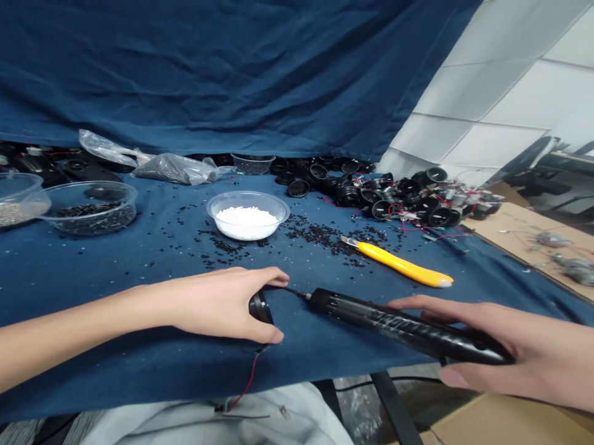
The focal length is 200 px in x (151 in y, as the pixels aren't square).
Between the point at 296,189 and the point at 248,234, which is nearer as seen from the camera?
the point at 248,234

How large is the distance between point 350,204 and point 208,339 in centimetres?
45.0

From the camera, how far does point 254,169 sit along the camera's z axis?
0.608m

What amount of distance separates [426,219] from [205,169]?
532mm

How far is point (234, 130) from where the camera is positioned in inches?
21.61

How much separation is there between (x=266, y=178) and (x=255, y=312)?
50.0cm

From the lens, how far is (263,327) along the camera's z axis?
16.5cm

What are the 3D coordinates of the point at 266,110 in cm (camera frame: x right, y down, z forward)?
(-8.6, -40.7, 53.3)

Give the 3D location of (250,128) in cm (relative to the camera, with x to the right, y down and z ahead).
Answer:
(-13.7, -36.2, 55.8)

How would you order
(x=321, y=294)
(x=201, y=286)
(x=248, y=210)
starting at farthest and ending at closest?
1. (x=248, y=210)
2. (x=321, y=294)
3. (x=201, y=286)

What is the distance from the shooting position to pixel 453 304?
0.630 feet

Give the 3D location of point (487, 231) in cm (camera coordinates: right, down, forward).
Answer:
(43.2, 2.8, 54.3)

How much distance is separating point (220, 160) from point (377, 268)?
552 mm

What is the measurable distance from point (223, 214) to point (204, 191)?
157 mm

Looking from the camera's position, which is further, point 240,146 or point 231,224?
point 240,146

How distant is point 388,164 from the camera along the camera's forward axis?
0.765 metres

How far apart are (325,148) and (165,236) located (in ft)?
1.928

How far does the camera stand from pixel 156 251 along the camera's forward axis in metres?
0.269

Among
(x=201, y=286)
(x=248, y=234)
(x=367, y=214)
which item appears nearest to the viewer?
(x=201, y=286)

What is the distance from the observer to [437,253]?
429 mm

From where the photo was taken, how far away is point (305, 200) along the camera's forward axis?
50.8 centimetres

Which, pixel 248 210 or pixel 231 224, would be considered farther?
pixel 248 210

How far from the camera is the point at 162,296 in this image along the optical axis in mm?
124
